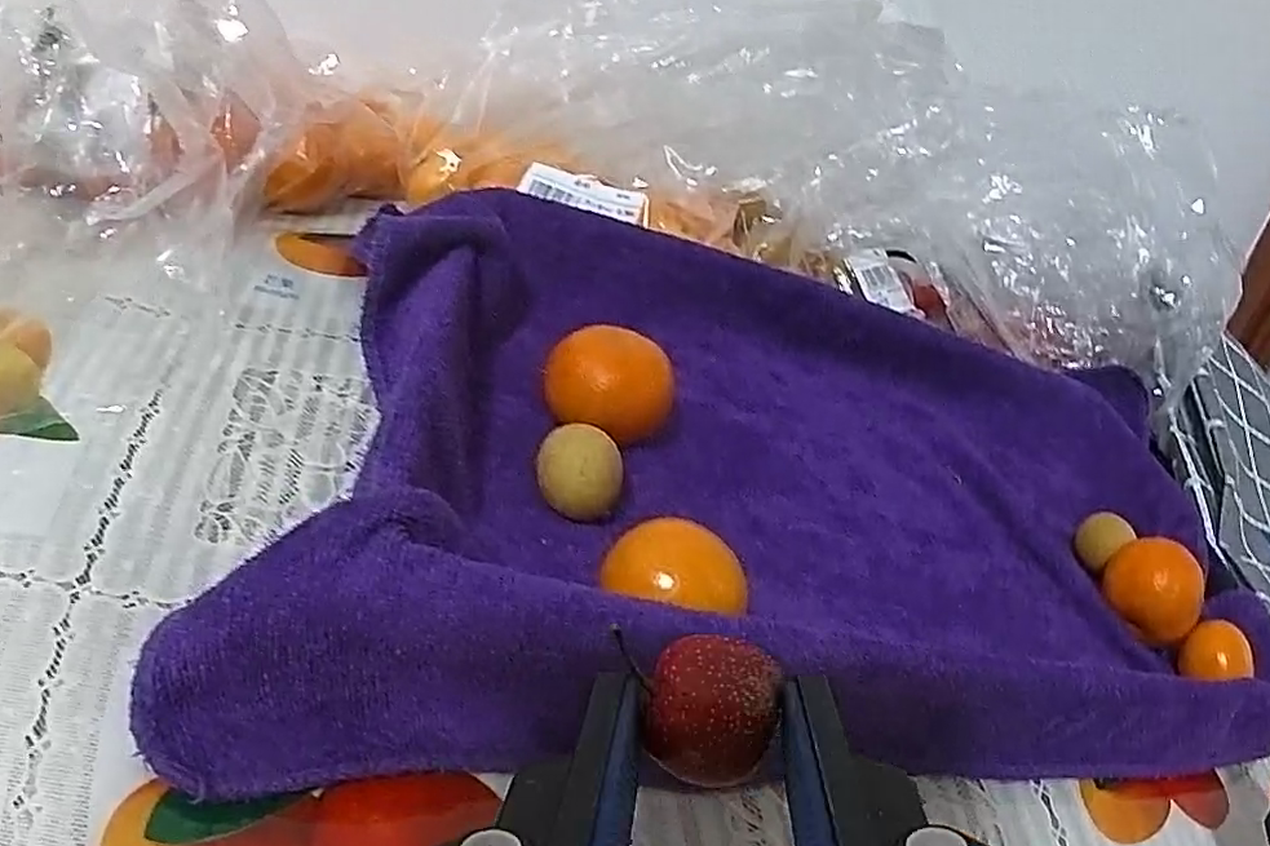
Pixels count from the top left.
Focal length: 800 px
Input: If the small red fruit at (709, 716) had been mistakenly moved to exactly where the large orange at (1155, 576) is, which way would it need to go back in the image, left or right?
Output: left
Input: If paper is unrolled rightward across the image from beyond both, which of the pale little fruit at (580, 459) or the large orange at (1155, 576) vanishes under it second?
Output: the large orange
